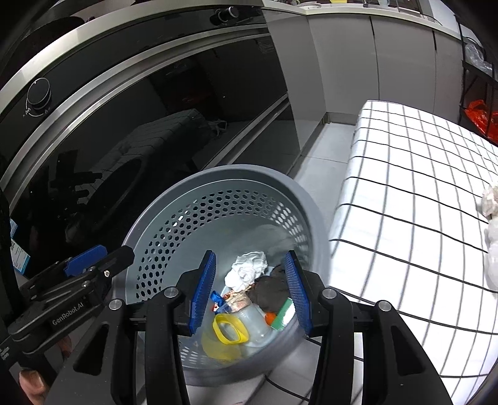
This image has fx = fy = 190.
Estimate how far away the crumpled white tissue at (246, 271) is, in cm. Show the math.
True span ≈ 6.0 cm
Edges: (235, 260), (255, 280)
Apparent span = sqrt((255 - 235)^2 + (280 - 260)^2) = 28 px
Depth = focal length * true span / apparent span = 190 * 6.0 / 28 = 40.7 cm
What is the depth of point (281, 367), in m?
0.11
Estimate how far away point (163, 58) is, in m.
0.25
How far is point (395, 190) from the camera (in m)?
0.18
